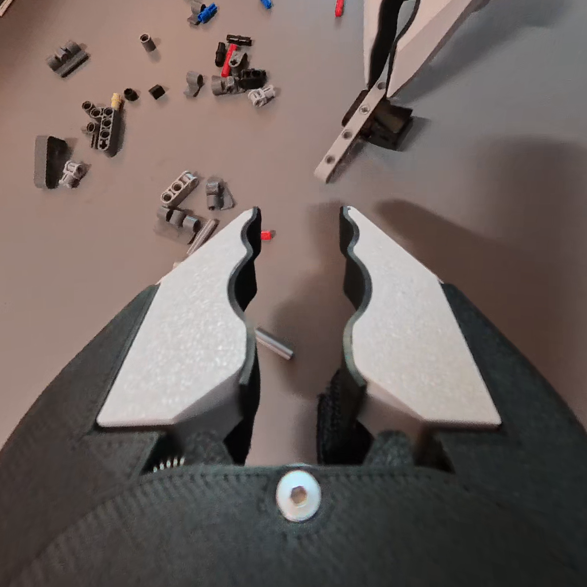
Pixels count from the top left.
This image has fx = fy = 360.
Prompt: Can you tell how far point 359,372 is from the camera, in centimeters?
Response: 7.3 centimeters.

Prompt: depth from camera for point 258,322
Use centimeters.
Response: 18.7 centimeters.

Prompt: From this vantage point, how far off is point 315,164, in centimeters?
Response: 19.9 centimeters.

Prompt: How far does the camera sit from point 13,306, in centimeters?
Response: 20.2 centimeters.

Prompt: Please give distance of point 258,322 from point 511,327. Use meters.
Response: 0.124 meters.

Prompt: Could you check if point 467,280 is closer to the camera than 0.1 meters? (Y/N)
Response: N.

